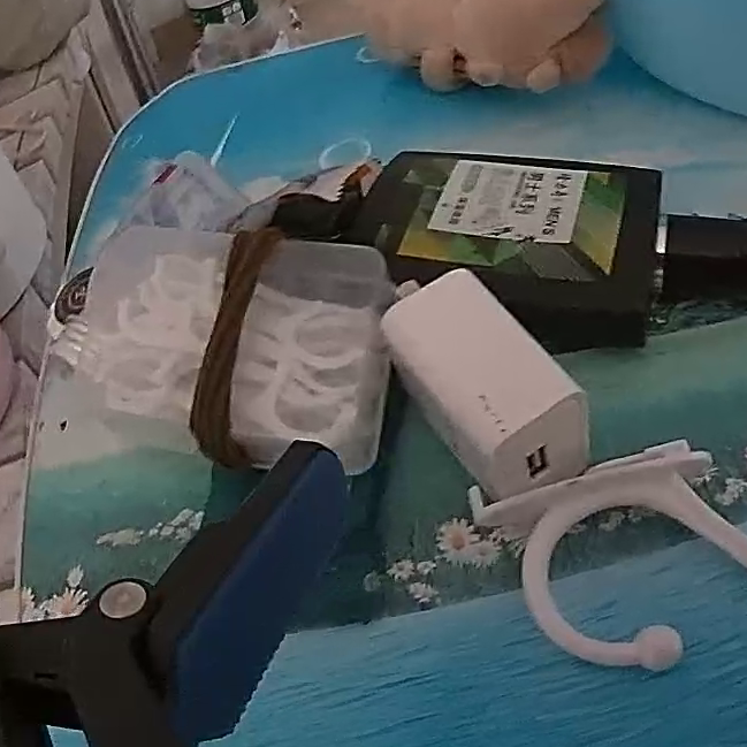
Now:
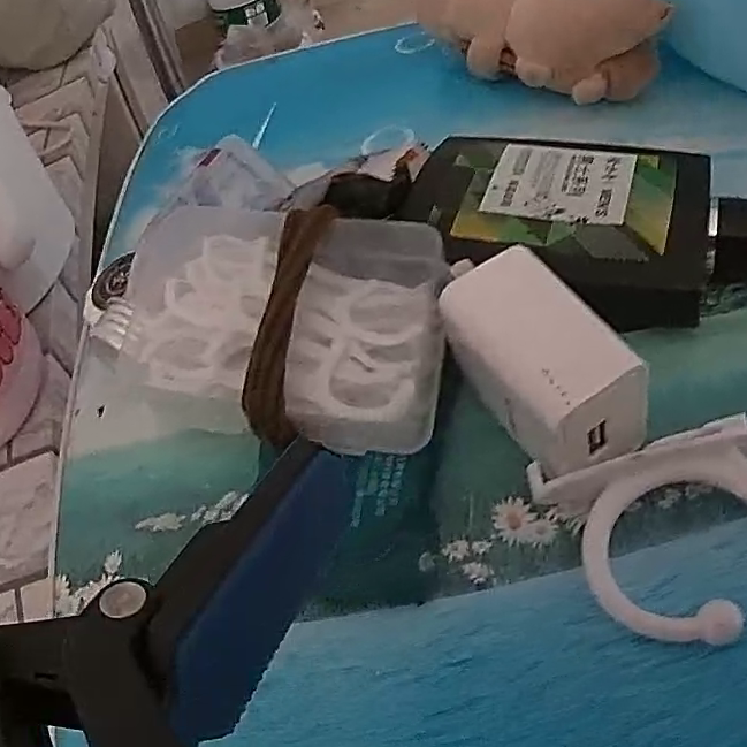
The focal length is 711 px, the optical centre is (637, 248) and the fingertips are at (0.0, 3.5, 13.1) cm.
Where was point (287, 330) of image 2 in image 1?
[233, 353]
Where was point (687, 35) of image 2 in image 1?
[645, 45]
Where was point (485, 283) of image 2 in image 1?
[425, 307]
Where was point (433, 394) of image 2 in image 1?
[378, 416]
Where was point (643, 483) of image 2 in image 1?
[584, 507]
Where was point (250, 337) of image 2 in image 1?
[198, 359]
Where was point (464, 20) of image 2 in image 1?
[409, 36]
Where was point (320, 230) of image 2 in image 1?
[266, 252]
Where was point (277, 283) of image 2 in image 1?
[224, 305]
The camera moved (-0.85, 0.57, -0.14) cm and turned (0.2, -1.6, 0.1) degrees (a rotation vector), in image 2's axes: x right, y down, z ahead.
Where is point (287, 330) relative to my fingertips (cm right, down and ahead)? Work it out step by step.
Match in image 1: (233, 353)
Lens distortion: too large to triangulate
Depth ~ 13.5 cm
Right of the camera ~ -7.3 cm
Down from the camera ~ 1.7 cm
Offset = (right, down, depth) - fingertips = (-7.3, 1.7, 13.5) - (0.0, 3.5, 13.1) = (-7.3, -1.8, 0.4) cm
Between the fingers? no
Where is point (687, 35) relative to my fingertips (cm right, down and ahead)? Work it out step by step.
Match in image 1: (645, 45)
Lens distortion: small
Corrected for the turn = (645, 45) rotated by (-0.2, 1.6, -0.1) degrees = (664, 48)
Disparity in x = 664 - 687 = -23 px
Pixels from centre = 664 - 637 = 27 px
Depth = (focal length * move right - pixels from centre * move ahead) / disparity = (711 * (-0.85) - 27 * (-0.14)) / (-23) = (-604.35 - (-3.78)) / (-23) = -600.57 / (-23) = 26.1 cm
Right of the camera ~ 1.9 cm
Down from the camera ~ -8.1 cm
Offset = (right, down, depth) - fingertips = (1.9, -8.1, 26.1) - (0.0, 3.5, 13.1) = (1.9, -11.6, 13.0) cm
Between the fingers? no
